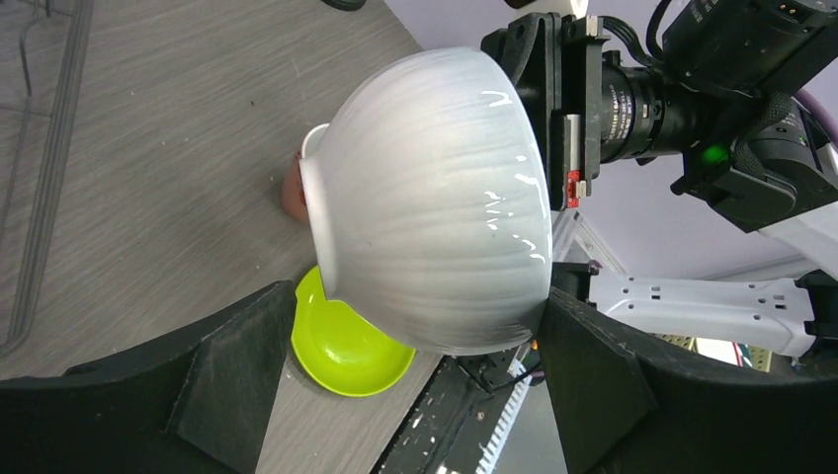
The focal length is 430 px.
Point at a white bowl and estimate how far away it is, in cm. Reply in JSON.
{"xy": [423, 172], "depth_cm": 11.8}
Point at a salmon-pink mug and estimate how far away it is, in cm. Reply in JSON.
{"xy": [294, 207], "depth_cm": 44.8}
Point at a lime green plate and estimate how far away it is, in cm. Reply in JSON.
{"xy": [350, 357], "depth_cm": 45.3}
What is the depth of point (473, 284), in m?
0.121
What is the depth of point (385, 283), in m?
0.129
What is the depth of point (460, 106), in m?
0.121
